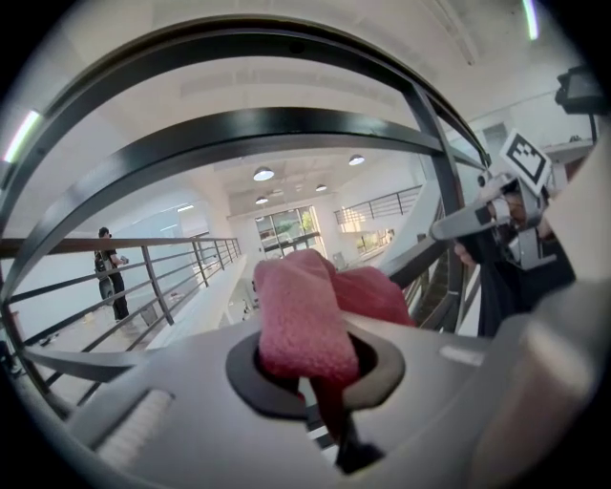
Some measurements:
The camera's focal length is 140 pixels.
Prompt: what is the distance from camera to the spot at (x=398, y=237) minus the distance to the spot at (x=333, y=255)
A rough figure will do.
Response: -5.4 m

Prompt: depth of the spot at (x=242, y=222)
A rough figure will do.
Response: 6.7 m

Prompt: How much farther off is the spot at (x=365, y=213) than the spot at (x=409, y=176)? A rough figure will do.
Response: 2.1 m

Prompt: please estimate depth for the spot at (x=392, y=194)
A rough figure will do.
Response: 4.6 m

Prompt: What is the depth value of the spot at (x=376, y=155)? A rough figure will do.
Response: 4.7 m

